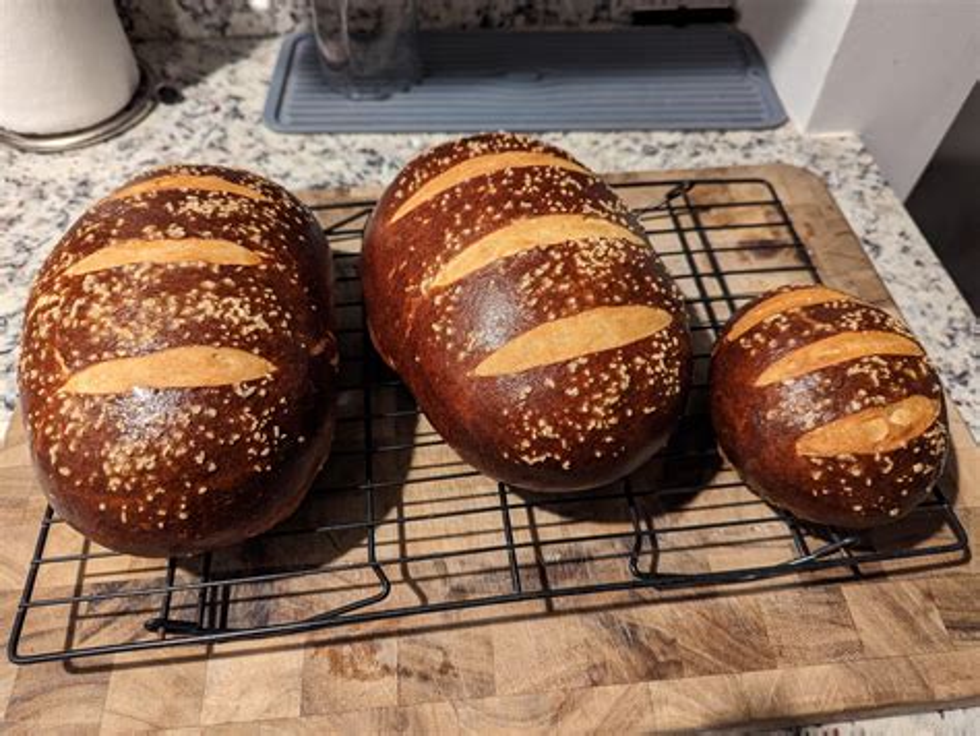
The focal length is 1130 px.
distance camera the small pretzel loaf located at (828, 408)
I'd say 48.4 cm.
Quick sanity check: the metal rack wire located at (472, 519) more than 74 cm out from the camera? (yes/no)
No.
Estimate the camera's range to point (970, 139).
It's 77.5 cm away.
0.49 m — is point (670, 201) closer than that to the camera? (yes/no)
No.
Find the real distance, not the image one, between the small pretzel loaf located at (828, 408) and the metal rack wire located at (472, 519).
The distance is about 17.0 cm.
